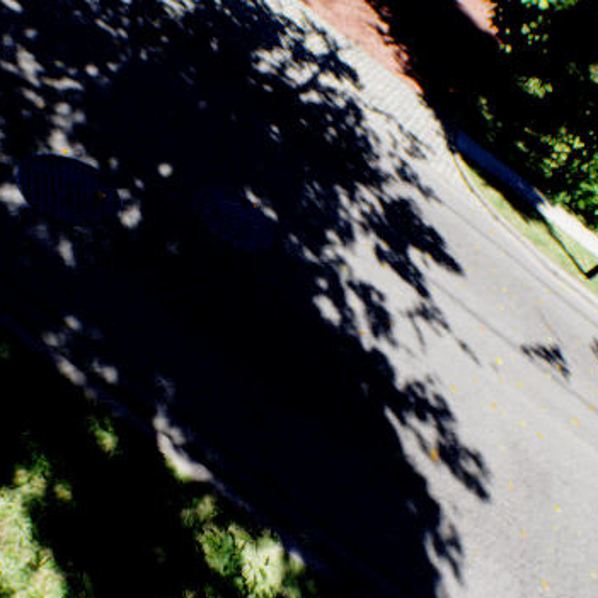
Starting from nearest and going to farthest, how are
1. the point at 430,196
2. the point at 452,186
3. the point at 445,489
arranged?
the point at 445,489 → the point at 430,196 → the point at 452,186

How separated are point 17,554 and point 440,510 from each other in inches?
171

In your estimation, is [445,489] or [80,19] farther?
[80,19]

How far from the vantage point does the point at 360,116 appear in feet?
38.2

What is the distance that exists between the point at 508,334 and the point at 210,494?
635 centimetres

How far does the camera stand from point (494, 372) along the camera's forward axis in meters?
8.28

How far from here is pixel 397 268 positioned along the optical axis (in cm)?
869

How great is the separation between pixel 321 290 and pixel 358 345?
0.89 m

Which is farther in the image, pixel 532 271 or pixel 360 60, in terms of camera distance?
pixel 360 60

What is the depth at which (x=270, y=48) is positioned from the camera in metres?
11.5

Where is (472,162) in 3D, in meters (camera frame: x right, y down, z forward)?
(3.83, -2.99, 13.19)

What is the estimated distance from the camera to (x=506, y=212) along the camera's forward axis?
12342mm

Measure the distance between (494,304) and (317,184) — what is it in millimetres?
3596

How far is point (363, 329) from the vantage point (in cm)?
727

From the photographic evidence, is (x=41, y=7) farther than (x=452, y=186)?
No

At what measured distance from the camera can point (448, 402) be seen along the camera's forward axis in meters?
7.24

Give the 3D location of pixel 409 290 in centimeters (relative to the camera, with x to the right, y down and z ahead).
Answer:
(162, -9, 846)

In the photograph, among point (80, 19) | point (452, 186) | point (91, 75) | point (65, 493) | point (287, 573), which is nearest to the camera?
point (65, 493)

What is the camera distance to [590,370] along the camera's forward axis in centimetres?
989

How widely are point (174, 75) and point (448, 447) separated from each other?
687cm

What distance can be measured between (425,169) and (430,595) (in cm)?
857

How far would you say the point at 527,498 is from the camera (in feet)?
22.5

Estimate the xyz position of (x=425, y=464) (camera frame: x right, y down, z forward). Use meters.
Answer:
(1.42, 1.91, 6.29)
